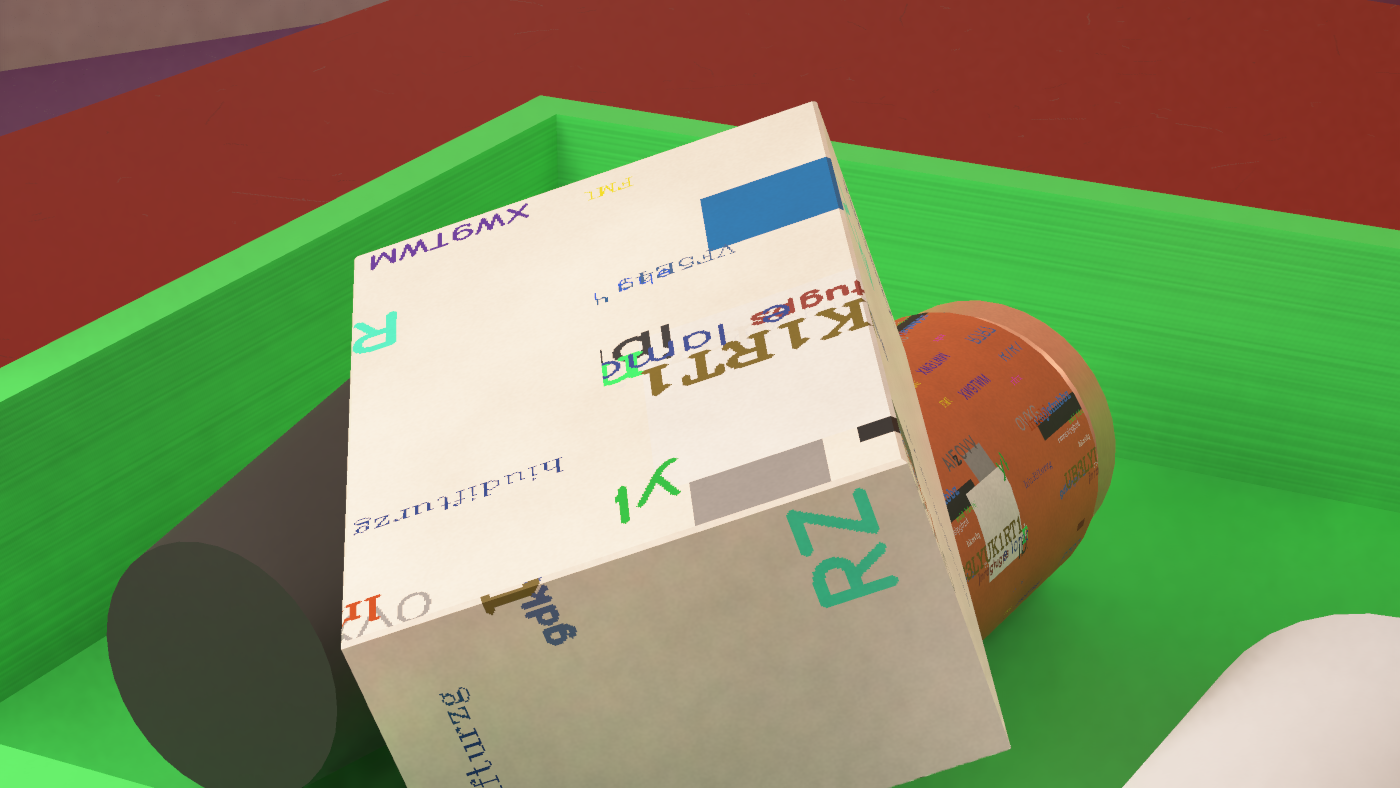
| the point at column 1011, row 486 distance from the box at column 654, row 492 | 0.202 m |
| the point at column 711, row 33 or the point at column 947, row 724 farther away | the point at column 711, row 33 |
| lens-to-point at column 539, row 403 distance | 0.610 m |
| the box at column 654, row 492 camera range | 0.570 m |
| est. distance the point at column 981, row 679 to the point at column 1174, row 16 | 0.780 m |
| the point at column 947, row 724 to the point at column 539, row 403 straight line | 0.096 m |
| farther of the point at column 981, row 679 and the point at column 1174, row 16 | the point at column 1174, row 16 |
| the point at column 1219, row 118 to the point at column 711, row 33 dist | 0.215 m |
